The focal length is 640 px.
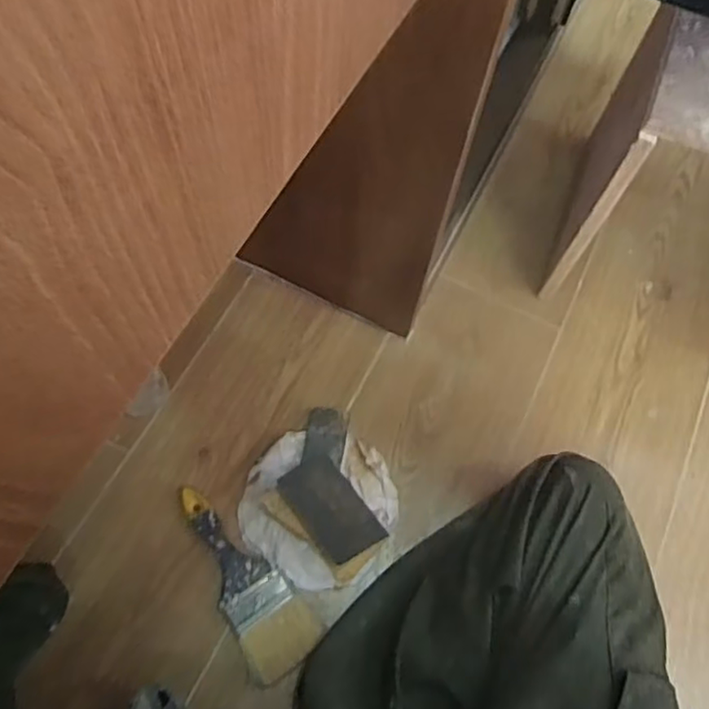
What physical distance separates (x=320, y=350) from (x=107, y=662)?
0.421 m

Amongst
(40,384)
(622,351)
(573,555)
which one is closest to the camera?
(40,384)

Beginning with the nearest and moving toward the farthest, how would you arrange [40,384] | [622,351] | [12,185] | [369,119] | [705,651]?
[12,185] → [40,384] → [369,119] → [705,651] → [622,351]

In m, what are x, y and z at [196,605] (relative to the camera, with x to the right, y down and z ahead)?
(-0.171, 0.272, 0.698)

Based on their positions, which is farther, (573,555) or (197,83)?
(573,555)

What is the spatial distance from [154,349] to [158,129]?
66 millimetres

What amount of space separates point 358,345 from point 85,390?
2.260 ft

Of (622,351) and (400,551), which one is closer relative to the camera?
(400,551)

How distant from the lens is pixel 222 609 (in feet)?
2.214

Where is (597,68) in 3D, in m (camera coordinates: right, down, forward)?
(0.417, -0.491, 1.105)

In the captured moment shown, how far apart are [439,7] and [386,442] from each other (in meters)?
0.488

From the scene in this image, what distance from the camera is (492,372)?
837mm

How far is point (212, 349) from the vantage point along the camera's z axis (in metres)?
0.821

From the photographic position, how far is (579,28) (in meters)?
1.160

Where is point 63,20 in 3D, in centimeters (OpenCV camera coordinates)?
(-4.4, -5.1, 9.8)

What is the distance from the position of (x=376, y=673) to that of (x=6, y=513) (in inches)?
21.91

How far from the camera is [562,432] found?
2.644 ft

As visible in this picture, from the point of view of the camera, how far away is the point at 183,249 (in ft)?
0.553

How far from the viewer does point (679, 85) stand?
2.048 ft

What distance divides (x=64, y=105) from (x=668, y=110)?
25.11 inches

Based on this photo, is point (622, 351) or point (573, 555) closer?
point (573, 555)

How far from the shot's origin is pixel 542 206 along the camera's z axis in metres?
0.975

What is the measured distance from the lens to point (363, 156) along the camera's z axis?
0.578 m
